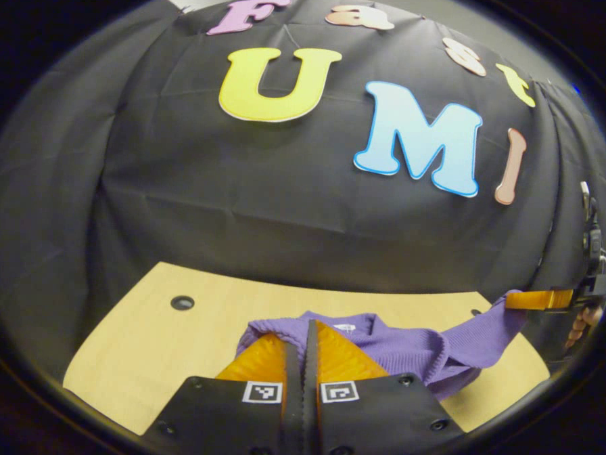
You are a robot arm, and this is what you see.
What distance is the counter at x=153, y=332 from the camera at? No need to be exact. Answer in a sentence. From the viewpoint of this photo, the counter at x=153, y=332 is 0.32 m away.
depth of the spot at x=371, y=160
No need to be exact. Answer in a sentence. The distance between the lens and the spot at x=371, y=160 is 0.54 m.
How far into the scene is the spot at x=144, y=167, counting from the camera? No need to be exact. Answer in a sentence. The z-distance from the camera to the spot at x=144, y=167 is 0.58 m.
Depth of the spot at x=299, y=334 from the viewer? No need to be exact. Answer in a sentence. In camera coordinates, the spot at x=299, y=334 has a depth of 0.11 m.
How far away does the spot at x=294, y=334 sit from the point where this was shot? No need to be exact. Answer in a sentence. Relative to the camera, the spot at x=294, y=334 sits at a depth of 0.11 m.
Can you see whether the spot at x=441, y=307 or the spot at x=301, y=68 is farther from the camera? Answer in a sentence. Seen from the camera, of the spot at x=441, y=307 and the spot at x=301, y=68 the further one is the spot at x=441, y=307.
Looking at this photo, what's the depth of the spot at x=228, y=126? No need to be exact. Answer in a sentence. Seen from the camera, the spot at x=228, y=126 lies at a depth of 0.54 m.
